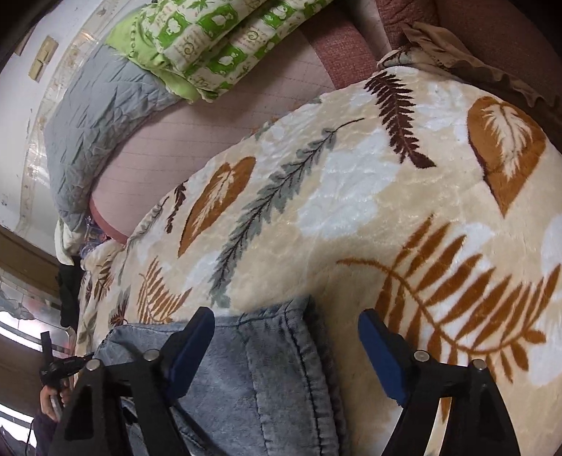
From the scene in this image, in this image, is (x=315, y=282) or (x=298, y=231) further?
(x=298, y=231)

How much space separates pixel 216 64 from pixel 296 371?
0.349 m

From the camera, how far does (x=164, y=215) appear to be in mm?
419

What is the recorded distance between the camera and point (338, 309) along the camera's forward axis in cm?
15.5

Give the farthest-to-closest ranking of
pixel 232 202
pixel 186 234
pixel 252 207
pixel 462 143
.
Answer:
pixel 186 234 → pixel 232 202 → pixel 252 207 → pixel 462 143

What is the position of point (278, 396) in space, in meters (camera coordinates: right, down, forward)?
(-0.003, 0.132, 0.140)

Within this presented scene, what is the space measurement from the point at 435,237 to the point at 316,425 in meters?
0.166

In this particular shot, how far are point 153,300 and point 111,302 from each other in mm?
251

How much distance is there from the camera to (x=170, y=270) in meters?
0.308

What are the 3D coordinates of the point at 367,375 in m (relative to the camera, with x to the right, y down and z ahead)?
(0.060, 0.100, 0.121)

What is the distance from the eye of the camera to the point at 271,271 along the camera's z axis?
20.7 centimetres

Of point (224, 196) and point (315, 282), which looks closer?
point (315, 282)

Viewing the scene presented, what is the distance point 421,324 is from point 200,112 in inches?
16.34

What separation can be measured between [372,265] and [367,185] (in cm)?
7.7

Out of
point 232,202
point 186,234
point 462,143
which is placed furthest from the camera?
point 186,234

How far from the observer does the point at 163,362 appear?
64mm

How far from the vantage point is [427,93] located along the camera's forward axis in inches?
8.03

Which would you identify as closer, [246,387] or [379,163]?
[246,387]

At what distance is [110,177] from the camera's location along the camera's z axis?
415 mm

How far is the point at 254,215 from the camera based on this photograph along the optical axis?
0.259 meters

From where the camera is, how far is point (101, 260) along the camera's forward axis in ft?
1.747

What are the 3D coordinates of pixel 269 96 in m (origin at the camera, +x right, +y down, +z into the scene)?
(-0.019, -0.218, 0.323)

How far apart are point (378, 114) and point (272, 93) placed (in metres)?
0.176
